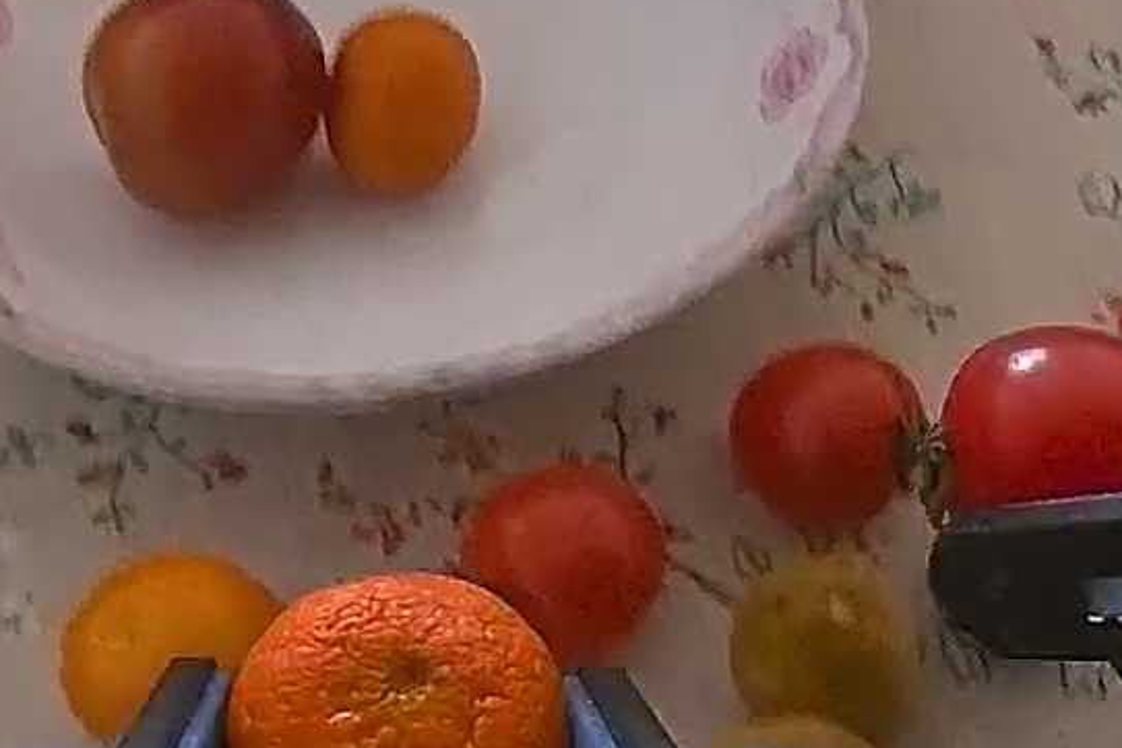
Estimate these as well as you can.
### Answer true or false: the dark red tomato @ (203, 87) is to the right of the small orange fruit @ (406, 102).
False.

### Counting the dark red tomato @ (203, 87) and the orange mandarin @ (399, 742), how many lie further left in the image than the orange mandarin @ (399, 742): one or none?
One.

